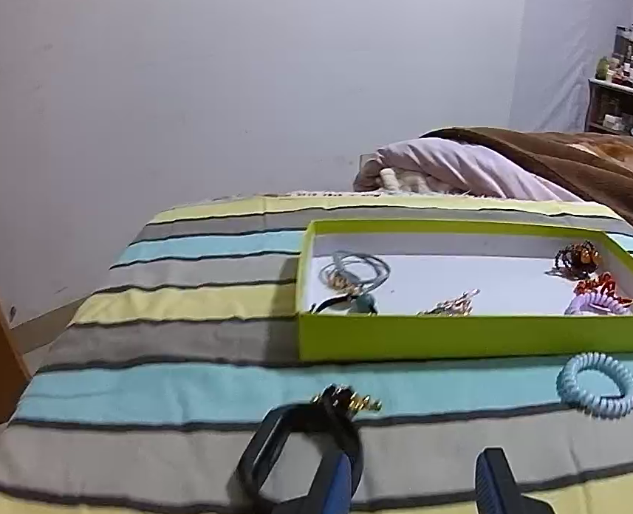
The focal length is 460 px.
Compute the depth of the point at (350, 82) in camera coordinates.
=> About 1459 millimetres.
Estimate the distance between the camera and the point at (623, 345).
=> About 257 millimetres.
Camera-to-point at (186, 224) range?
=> About 491 millimetres.
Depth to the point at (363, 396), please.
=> About 238 millimetres.
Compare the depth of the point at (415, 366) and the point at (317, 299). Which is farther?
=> The point at (317, 299).
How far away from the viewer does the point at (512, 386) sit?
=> About 241 millimetres.
